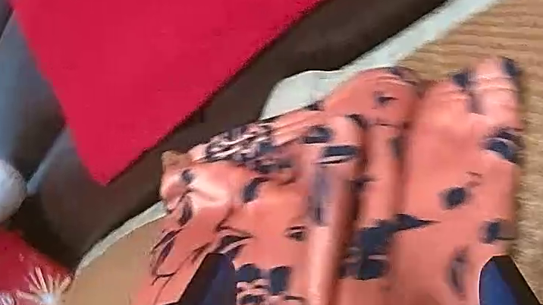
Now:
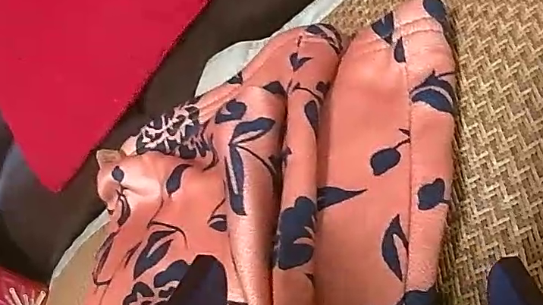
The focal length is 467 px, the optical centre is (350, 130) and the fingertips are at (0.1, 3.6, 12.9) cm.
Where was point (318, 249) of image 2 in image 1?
[391, 266]
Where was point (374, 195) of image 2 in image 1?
[443, 226]
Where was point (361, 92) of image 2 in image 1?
[437, 135]
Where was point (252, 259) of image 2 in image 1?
[327, 268]
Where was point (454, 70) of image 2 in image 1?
[521, 127]
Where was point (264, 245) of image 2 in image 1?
[337, 258]
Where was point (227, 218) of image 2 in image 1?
[306, 230]
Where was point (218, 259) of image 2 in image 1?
[292, 266]
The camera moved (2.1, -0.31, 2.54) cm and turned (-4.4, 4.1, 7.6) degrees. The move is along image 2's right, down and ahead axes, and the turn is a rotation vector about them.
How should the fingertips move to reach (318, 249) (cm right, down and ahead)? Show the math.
In image 1: (391, 266)
Lens distortion: small
Without the rotation = (391, 266) rotated by (4.4, -4.1, -7.6) degrees = (372, 223)
Parallax in x = 372 − 318 = 54 px
Pixels from centre = 372 − 350 = 22 px
Depth = (focal length × move right − pixels from centre × move ahead) / parallax = (467 × 2.1 − 22 × 2.54) / 54 = (980.7 − 55.88) / 54 = 924.82 / 54 = 17.1 cm
Right of the camera = (x − centre x) × depth / focal length = (318 − 350) × 17.1 / 467 = -1.2 cm
Down from the camera = (y − centre y) × depth / focal length = (249 − 130) × 17.1 / 467 = 4.4 cm
From the fingertips = (right, down, depth) − fingertips = (-1.2, 4.4, 17.1) − (0.1, 3.6, 12.9) = (-1.3, 0.8, 4.2) cm
Would closing now pinch that exact spot? no
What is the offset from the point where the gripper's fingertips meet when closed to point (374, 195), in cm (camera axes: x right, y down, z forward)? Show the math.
In image 1: (443, 226)
Lens distortion: too large to triangulate
Depth by eye ≈ 17.4 cm
Right of the camera = (x − centre x) × depth / focal length = (374 − 350) × 17.4 / 467 = 0.9 cm
Down from the camera = (y − centre y) × depth / focal length = (195 − 130) × 17.4 / 467 = 2.4 cm
From the fingertips = (right, down, depth) − fingertips = (0.9, 2.4, 17.4) − (0.1, 3.6, 12.9) = (0.8, -1.2, 4.5) cm
Would closing now pinch that exact spot? no
